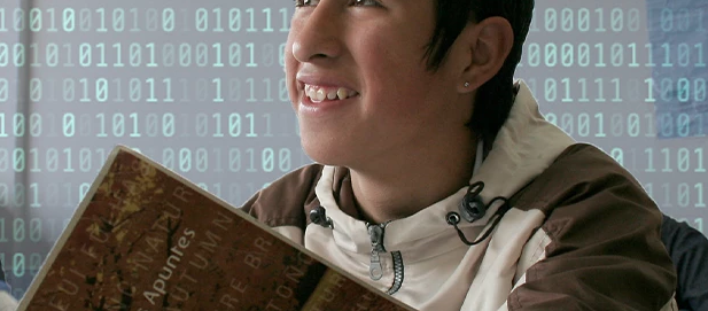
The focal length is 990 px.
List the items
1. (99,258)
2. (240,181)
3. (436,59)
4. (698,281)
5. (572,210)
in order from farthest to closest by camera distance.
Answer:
(240,181), (698,281), (436,59), (572,210), (99,258)

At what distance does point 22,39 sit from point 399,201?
296 cm

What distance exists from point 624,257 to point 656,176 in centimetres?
231

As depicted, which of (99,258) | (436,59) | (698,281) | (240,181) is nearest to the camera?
(99,258)

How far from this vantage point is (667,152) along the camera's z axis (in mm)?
2893

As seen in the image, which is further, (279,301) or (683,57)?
(683,57)

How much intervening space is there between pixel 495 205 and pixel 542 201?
59 mm

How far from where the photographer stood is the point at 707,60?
290 cm

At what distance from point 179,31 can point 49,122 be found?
1.90 feet

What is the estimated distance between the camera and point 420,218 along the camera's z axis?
0.84 meters

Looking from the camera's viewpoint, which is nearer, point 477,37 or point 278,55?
point 477,37

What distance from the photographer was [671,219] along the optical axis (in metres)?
2.64

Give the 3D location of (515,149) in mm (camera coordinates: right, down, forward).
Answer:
(135, -5, 840)

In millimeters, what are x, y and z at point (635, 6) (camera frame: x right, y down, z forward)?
(829, -441, 2962)

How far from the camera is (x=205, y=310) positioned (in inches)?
19.3

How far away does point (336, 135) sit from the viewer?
84cm

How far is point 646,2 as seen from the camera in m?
2.95

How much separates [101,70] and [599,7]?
170 centimetres

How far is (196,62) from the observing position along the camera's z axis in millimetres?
3418

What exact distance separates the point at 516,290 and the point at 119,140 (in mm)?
2947

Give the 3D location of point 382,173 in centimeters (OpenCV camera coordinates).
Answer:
(2, 2, 87)

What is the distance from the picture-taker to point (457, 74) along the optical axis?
0.89 metres

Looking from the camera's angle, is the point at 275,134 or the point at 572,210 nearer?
the point at 572,210
